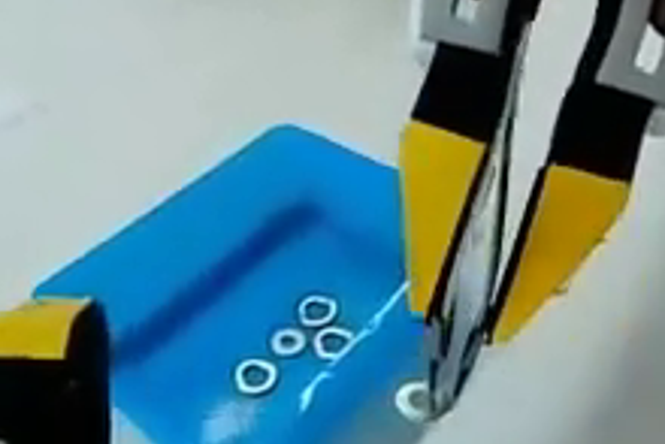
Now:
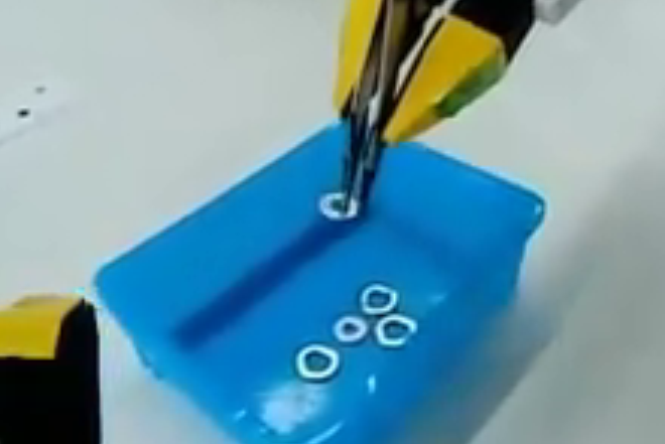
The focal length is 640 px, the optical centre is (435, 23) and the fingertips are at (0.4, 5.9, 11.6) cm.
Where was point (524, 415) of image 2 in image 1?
[467, 426]
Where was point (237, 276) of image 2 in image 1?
[177, 288]
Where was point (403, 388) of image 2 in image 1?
[340, 402]
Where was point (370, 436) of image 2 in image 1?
out of view
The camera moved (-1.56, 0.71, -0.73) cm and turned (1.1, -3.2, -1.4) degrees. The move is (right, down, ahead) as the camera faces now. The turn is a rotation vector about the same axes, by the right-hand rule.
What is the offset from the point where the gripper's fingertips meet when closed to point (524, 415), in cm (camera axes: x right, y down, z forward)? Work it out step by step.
Same point in image 1: (467, 426)
Lens distortion: too large to triangulate
Estimated depth ~ 22.8 cm
Right of the camera ~ 3.7 cm
Down from the camera ~ 16.3 cm
Offset = (right, down, depth) - fingertips = (3.7, 16.3, 22.8) - (0.4, 5.9, 11.6) = (3.3, 10.4, 11.2) cm
Between the fingers? no
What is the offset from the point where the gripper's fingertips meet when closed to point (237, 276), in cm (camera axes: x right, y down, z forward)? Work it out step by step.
Same point in image 1: (177, 288)
Lens distortion: too large to triangulate
Estimated depth ~ 28.1 cm
Right of the camera ~ -9.6 cm
Down from the camera ~ 12.2 cm
Offset = (right, down, depth) - fingertips = (-9.6, 12.2, 28.1) - (0.4, 5.9, 11.6) = (-10.0, 6.3, 16.5) cm
Between the fingers? no
